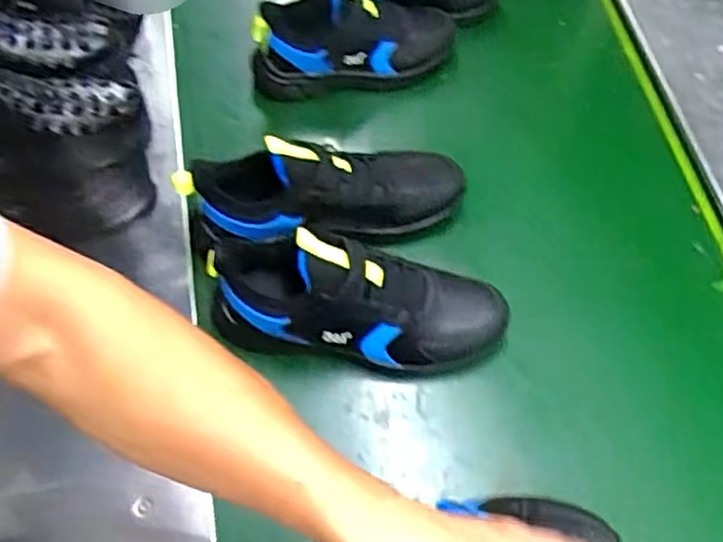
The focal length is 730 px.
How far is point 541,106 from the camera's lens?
2.893 feet

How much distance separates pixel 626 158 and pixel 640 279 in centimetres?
14.9

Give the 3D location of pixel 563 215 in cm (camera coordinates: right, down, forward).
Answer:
(23.4, -6.4, 84.6)

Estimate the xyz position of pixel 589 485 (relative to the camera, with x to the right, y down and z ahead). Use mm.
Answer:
(221, 208, 708)

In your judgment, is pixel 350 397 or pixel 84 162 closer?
pixel 84 162

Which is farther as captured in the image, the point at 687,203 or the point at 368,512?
the point at 687,203

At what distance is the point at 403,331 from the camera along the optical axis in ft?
2.27

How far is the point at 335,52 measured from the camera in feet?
2.80

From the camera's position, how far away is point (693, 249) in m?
0.81

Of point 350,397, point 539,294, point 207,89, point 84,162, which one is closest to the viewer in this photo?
point 84,162

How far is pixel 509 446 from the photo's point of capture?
2.318 feet

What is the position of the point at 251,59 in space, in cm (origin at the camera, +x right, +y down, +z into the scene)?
(-13.3, -25.6, 88.5)

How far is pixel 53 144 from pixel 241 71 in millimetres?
336

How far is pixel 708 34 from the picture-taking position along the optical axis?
0.90m

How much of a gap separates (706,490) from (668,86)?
0.46 metres

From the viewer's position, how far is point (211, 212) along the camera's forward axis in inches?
28.28

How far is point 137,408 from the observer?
0.38m

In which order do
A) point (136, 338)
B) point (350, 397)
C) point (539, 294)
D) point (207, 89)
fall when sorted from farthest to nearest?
1. point (207, 89)
2. point (539, 294)
3. point (350, 397)
4. point (136, 338)

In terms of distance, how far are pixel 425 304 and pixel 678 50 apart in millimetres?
508

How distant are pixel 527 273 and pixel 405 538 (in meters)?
0.46

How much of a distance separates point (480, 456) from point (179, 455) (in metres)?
0.38

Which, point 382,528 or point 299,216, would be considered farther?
point 299,216

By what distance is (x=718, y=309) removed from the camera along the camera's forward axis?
771 millimetres
